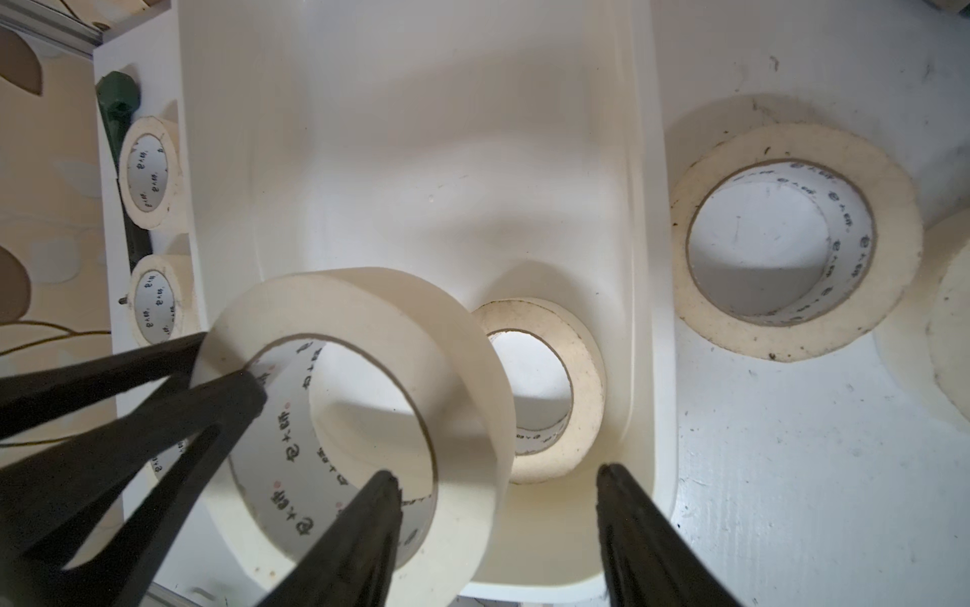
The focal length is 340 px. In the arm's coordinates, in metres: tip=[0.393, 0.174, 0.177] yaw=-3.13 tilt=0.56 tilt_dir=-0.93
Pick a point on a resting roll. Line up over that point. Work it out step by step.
Resting roll: at (585, 367)
Going straight down, the gripper lands at: (506, 470)
Gap right in the picture ~ 0.013 m
Gap up in the picture ~ 0.008 m
Picture right, in the arm's axes = (cos(yaw), sin(yaw)) = (cos(-3.13), sin(-3.13)) = (-1.000, -0.012)
Picture up, in the arm's axes = (-sin(yaw), cos(yaw)) = (0.012, -1.000)
Move = gap right * picture right + gap up * picture up = 0.013 * (-1.000, -0.012) + 0.008 * (0.012, -1.000) = (-0.013, -0.008) m
Target = tip + move = (0.393, 0.174) + (-0.013, -0.008) = (0.380, 0.166) m
Distance to move = sqrt((-0.013)**2 + (-0.008)**2) = 0.015 m
Lined up to begin with (within 0.02 m)? 0.015 < 0.02, so yes
